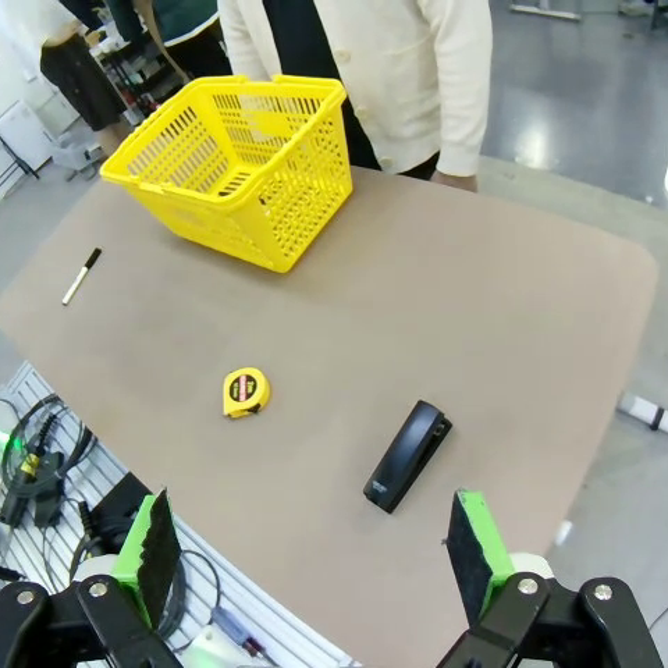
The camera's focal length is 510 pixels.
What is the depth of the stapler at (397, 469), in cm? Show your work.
Real size ≈ 11.4 cm
Endpoints: (374, 504), (438, 409)
Size in the image = √((438 − 374)² + (504 − 409)²) = 115 px
Distance = focal length × real size / size in the image = 510 × 11.4 / 115 = 50.6 cm
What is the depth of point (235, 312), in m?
0.733
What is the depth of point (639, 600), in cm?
101.9
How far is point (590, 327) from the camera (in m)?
0.525
